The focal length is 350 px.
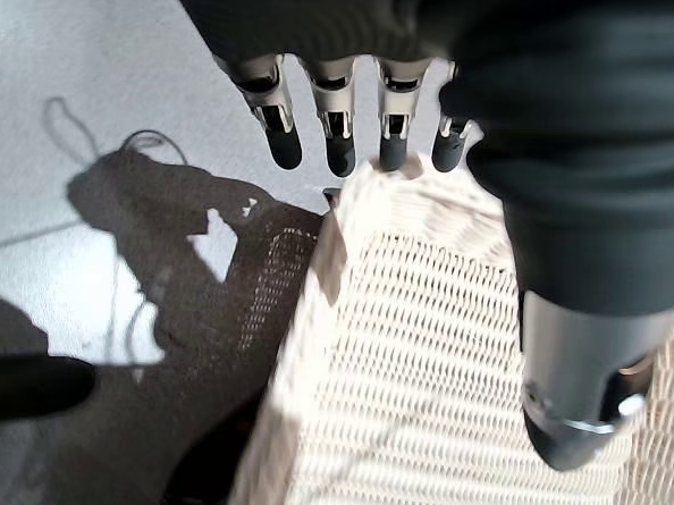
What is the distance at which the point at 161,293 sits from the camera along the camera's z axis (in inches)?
17.19

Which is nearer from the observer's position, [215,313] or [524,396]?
[524,396]

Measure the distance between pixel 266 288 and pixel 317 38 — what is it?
442 mm

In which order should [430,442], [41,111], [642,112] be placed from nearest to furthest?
[642,112]
[430,442]
[41,111]

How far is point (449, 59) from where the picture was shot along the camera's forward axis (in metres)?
0.062

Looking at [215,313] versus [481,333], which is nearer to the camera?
[481,333]

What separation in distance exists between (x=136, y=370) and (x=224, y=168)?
267 millimetres

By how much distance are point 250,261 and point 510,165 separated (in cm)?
44.9

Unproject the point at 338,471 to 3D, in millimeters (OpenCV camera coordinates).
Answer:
(1, 140, 222)

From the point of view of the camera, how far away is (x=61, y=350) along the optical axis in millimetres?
393

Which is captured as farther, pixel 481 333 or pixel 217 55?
pixel 481 333

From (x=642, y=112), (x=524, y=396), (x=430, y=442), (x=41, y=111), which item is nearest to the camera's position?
(x=642, y=112)

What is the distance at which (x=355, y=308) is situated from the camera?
0.796 feet

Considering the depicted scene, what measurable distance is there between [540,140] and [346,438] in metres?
0.225

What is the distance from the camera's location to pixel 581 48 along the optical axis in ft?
0.146

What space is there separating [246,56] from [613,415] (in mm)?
112

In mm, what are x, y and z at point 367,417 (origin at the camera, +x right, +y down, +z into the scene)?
(20, 111, 235)

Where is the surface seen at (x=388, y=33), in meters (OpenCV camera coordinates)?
(0.009, -0.040, 0.067)

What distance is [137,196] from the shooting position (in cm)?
42.2

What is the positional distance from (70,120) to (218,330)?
286mm

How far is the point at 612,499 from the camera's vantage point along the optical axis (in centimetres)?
27.7

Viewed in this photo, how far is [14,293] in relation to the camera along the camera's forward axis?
14.82 inches

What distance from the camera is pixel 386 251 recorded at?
9.63 inches
